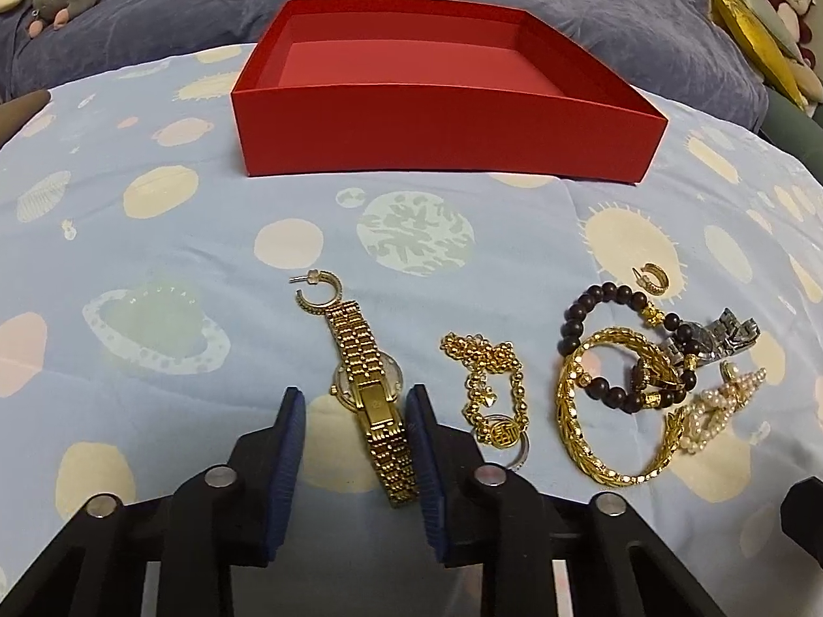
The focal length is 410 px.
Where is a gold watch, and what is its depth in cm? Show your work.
Location: (365, 387)
Opposite edges: (335, 397), (397, 364)
Size in the image = sqrt((397 - 335)^2 + (397 - 364)^2) = 70 px
Actual size: about 2.3 cm
Distance from the camera = focal length * actual size / size in the image = 410 * 2.3 / 70 = 13.5 cm
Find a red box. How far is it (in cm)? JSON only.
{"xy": [348, 84], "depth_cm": 16.1}
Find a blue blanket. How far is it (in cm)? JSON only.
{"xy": [634, 19], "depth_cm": 62.9}
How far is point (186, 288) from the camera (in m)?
0.155
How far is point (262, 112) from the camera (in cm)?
16.9
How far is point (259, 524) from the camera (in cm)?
6.1
